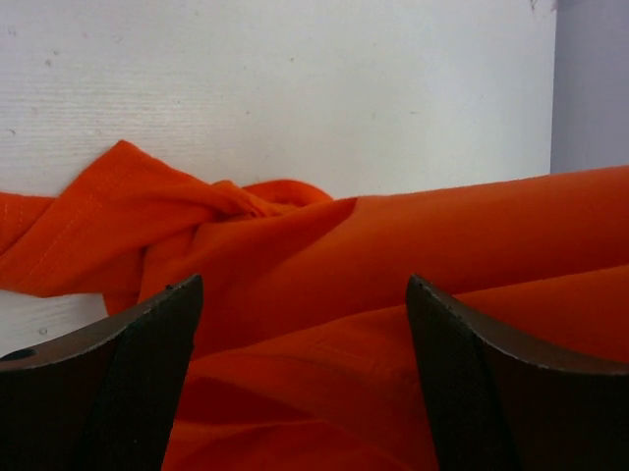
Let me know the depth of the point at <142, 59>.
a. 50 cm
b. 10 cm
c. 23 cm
c
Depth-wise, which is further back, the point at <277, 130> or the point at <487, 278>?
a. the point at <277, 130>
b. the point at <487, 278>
a
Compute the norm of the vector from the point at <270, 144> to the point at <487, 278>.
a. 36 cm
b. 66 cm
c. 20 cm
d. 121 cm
c
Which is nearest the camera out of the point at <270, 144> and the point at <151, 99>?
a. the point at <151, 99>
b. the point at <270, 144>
a
